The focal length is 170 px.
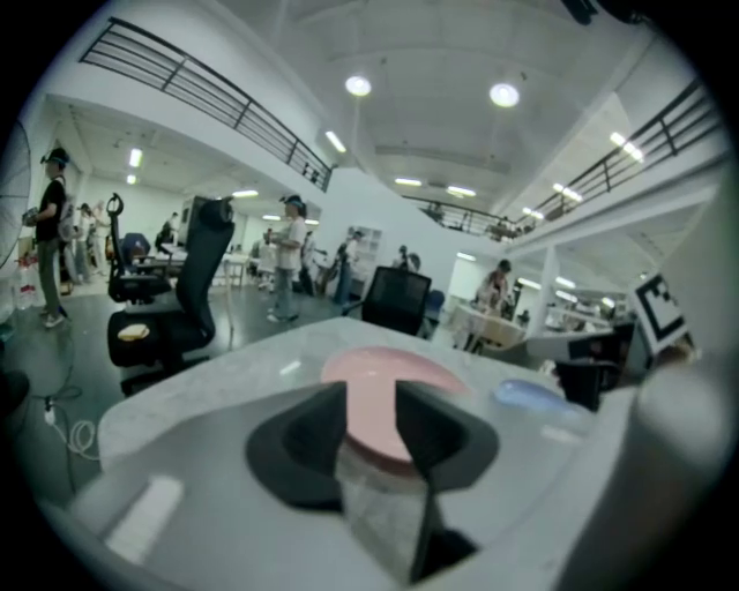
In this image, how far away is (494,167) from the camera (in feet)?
14.374

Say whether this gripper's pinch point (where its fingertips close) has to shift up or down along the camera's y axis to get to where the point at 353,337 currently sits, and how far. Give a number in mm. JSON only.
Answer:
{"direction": "down", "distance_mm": 61}

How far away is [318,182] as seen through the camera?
4.251 metres

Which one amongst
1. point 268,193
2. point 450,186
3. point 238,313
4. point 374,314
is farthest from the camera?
point 450,186

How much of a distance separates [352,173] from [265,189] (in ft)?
7.501

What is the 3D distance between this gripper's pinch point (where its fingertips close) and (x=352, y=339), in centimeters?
33.4

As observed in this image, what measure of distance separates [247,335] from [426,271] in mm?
3529

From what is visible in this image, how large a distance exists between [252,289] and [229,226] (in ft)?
9.530

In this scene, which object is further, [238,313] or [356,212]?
[356,212]

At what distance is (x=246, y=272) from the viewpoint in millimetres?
3508

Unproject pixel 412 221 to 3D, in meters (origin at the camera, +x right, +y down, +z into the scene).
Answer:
(0.966, -1.715, 3.776)

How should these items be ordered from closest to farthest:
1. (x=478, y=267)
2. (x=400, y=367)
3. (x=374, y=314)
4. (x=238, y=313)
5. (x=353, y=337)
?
(x=400, y=367) → (x=353, y=337) → (x=374, y=314) → (x=238, y=313) → (x=478, y=267)

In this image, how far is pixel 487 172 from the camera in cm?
473.9

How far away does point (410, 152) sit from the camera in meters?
5.166

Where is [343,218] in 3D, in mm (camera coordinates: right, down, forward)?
(-698, -1927, 4134)

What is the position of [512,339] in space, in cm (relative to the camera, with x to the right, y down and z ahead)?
(141.8, 45.6, 143.0)

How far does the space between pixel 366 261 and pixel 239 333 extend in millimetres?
3040

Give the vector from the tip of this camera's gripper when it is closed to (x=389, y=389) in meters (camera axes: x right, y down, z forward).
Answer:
(0.022, 0.101, 0.149)

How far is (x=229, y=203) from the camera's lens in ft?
2.206

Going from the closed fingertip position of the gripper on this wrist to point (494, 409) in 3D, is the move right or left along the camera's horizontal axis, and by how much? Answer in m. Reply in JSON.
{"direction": "right", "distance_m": 0.212}

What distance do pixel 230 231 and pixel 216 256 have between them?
134mm

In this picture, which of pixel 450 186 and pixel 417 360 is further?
pixel 450 186

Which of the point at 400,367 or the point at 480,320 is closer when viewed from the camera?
the point at 400,367

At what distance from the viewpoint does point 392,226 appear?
12.686ft

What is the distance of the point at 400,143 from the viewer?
15.806 feet

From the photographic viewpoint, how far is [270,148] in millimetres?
2624

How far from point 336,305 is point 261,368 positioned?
3.183 m
